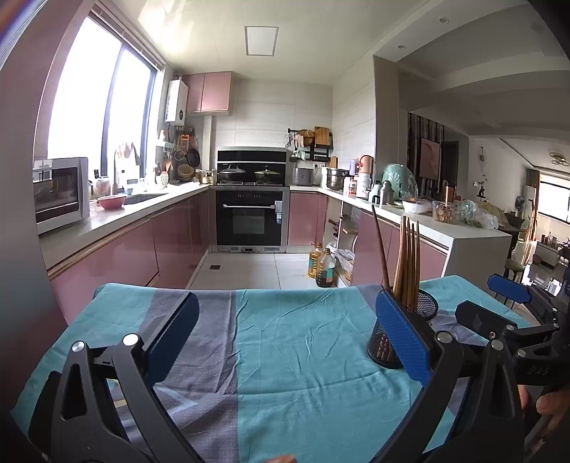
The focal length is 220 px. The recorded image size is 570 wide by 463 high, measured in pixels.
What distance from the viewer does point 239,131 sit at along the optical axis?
264.1 centimetres

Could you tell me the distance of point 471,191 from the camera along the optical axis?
320.1 cm

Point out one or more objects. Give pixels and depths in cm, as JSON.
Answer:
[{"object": "holder", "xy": [383, 350], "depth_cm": 25.4}, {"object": "oven", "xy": [251, 217], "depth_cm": 242.0}]

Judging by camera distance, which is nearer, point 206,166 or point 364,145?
point 364,145

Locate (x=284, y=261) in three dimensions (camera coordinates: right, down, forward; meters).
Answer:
(-0.025, 0.337, 2.361)

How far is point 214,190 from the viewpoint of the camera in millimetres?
2281

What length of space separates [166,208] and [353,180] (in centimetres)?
155.9

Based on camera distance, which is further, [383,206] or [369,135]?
[369,135]

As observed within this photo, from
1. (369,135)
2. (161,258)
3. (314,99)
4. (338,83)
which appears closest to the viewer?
(161,258)

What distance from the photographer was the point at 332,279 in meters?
1.89

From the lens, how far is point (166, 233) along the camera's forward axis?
1211 millimetres

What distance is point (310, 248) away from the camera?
102.79 inches

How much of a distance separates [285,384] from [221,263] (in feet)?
6.92

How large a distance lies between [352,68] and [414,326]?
2.73m

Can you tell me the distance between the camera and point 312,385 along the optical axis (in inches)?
8.97

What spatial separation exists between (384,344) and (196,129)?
9.869 feet

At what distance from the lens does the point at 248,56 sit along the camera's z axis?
1805 mm

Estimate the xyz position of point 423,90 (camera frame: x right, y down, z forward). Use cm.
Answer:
(181.6, -185.7, 205.6)
